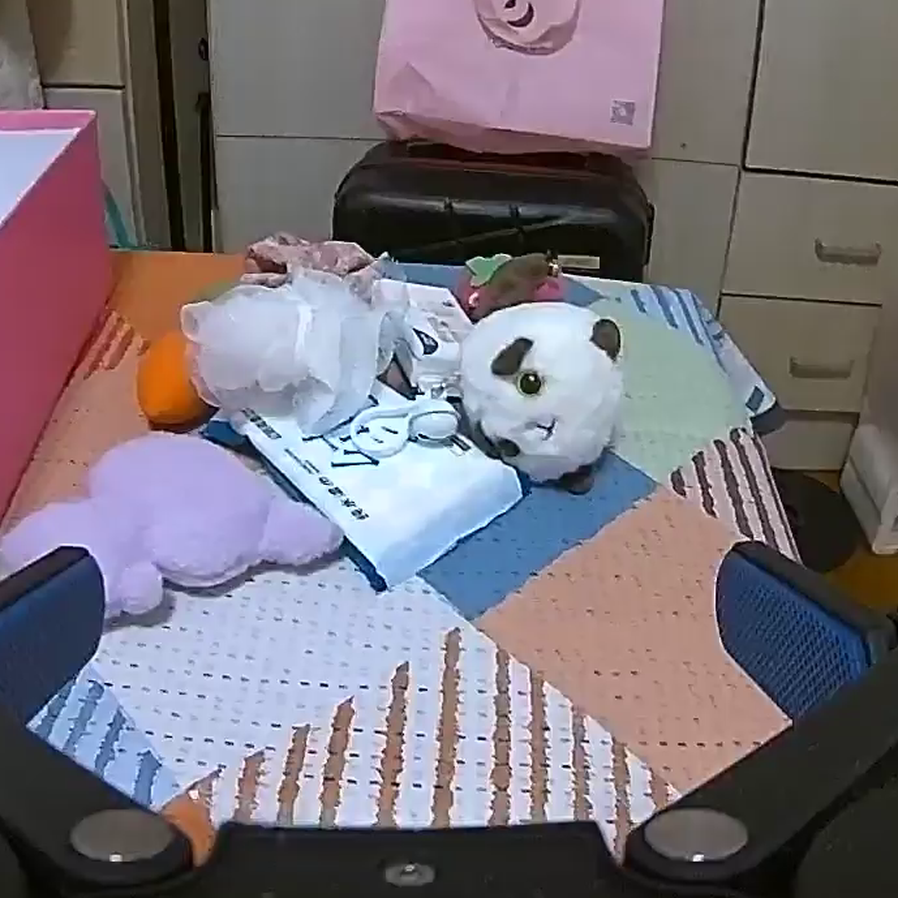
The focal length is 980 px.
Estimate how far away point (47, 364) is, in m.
0.458
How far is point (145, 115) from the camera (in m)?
1.417
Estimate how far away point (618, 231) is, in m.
1.030
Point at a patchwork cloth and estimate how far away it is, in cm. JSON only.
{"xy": [422, 684], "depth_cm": 33.8}
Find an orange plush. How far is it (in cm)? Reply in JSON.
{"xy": [168, 381], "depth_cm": 44.6}
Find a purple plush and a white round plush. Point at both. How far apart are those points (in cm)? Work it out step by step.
Purple plush: at (189, 501), depth: about 36.9 cm
White round plush: at (545, 391), depth: about 40.0 cm
Difference in the image plane: about 14.8 cm
Depth difference = 40.0 - 36.9 = 3.1 cm
Total distance = sqrt(difference in the image plane^2 + depth difference^2) = sqrt(14.8^2 + 3.1^2) = 15.1 cm
